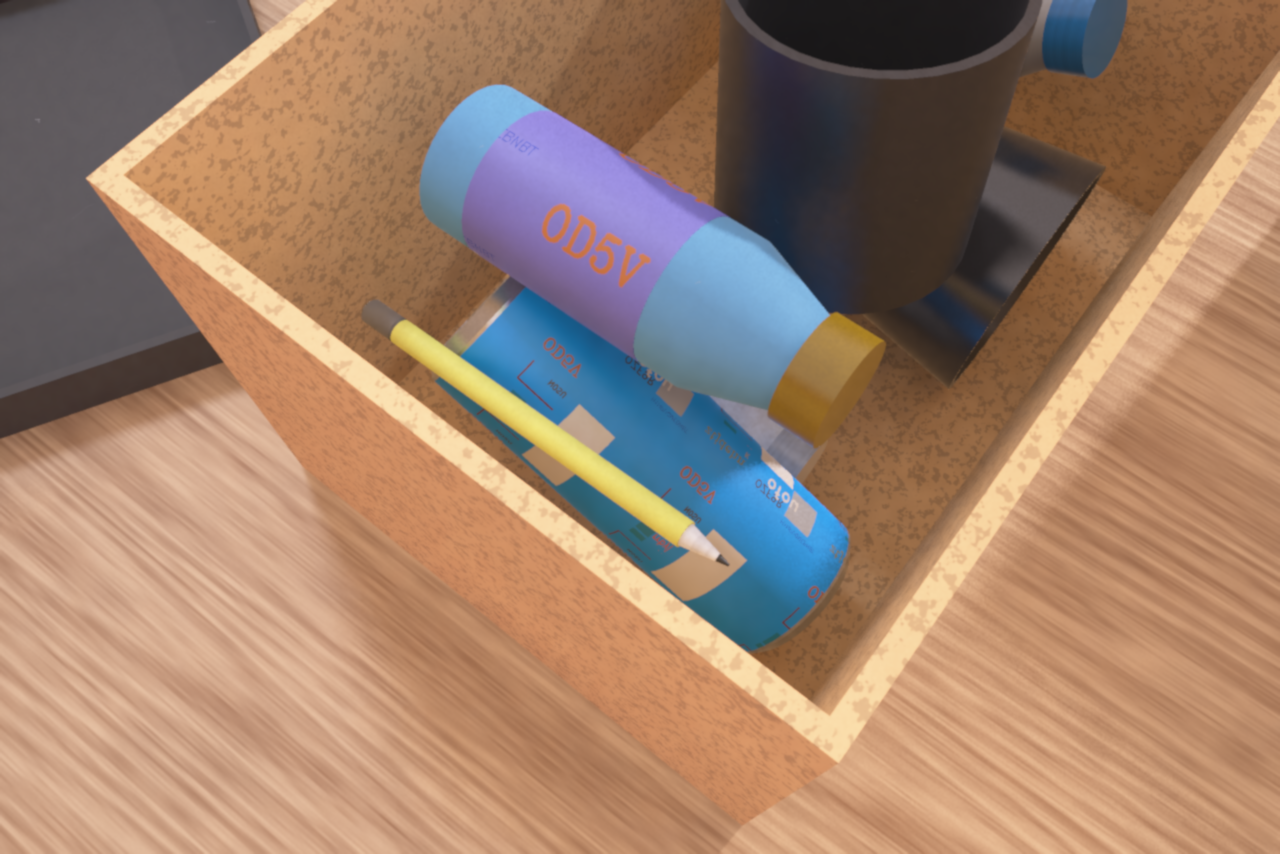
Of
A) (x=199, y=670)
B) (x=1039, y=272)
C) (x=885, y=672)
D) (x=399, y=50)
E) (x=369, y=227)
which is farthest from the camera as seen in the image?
(x=1039, y=272)

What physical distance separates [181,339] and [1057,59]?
1.027ft

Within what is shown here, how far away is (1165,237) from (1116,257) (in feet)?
0.698

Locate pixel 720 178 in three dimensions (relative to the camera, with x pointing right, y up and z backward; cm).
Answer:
(2.3, 7.1, -30.3)

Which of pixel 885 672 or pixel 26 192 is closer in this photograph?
pixel 885 672

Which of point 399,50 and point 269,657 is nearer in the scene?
point 399,50

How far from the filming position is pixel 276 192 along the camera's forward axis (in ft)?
0.915

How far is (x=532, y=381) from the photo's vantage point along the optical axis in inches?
11.42

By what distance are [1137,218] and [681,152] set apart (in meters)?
0.190

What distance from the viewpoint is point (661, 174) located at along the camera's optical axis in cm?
44.0

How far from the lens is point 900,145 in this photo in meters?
0.255

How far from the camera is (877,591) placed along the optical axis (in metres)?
0.368

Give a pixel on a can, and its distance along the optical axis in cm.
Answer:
[669,460], 29.8 cm

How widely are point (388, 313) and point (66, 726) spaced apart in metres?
0.187

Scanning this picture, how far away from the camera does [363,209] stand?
315 millimetres

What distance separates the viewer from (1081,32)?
12.62 inches

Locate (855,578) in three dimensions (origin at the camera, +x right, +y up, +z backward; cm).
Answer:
(7.6, -5.3, -37.0)

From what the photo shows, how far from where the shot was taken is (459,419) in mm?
394

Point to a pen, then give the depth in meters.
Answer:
(540,431), 0.273 meters
